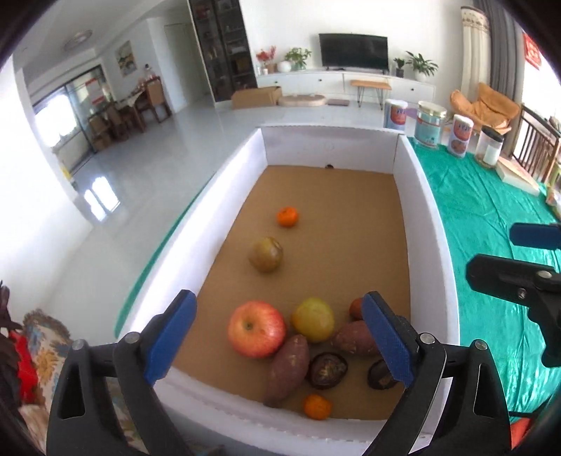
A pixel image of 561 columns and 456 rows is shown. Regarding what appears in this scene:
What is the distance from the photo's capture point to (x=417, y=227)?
0.25 metres

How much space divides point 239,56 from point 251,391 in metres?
3.39

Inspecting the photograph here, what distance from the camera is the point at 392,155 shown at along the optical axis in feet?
1.23

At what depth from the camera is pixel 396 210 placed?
1.115ft

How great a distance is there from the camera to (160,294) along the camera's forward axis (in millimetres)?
213

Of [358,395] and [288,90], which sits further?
[288,90]

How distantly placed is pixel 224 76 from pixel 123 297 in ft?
10.21

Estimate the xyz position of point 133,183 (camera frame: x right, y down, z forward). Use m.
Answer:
(-1.504, -0.503, 1.861)

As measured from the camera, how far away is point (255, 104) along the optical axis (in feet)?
8.10

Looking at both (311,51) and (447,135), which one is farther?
(311,51)

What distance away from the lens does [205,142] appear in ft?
6.84

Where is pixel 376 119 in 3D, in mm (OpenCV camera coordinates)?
(1037, -1179, 1875)

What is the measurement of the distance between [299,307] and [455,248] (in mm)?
286

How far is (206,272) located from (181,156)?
2.10 metres

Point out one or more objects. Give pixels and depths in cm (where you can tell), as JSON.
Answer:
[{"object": "flat book", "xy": [517, 173]}, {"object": "russet pear", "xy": [266, 254], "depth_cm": 27.6}, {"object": "red apple", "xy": [255, 329], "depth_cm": 20.0}, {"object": "patterned cloth", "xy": [42, 336]}, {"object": "white-walled box", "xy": [435, 224], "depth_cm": 19.5}, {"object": "yellow fruit", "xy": [313, 318], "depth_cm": 20.9}]

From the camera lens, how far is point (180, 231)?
9.72 inches

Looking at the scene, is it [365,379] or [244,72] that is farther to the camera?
[244,72]

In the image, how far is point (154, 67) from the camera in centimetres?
260.7
